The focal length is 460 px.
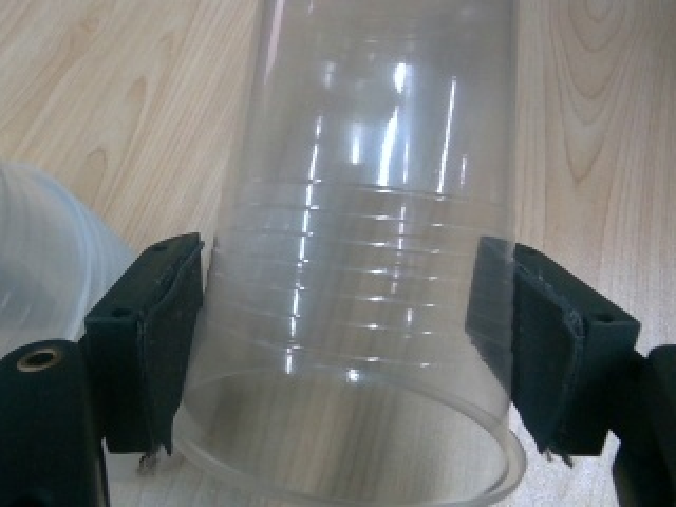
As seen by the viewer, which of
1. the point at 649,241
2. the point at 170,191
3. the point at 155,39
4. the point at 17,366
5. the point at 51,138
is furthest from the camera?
the point at 155,39

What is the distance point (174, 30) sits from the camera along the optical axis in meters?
0.261

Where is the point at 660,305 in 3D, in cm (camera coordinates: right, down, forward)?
(11.3, 1.8, 17.2)

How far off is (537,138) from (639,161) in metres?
0.040

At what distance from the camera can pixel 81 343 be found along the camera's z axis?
0.068 meters

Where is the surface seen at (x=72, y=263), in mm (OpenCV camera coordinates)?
(-55, 2, 91)

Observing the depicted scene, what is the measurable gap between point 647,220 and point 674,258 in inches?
0.67

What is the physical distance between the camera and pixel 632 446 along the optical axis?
0.226 ft

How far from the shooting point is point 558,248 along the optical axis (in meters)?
0.184

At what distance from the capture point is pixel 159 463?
158 millimetres

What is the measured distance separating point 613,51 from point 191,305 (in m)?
0.234

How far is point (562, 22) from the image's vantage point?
0.238 m

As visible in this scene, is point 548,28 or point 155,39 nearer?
point 548,28

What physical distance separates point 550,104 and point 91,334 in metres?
0.215

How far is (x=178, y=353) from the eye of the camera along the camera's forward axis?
0.084m

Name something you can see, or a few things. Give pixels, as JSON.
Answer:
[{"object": "clear plastic cup", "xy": [355, 263]}]

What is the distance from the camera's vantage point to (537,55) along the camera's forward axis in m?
0.229

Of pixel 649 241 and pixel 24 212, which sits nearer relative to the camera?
pixel 24 212
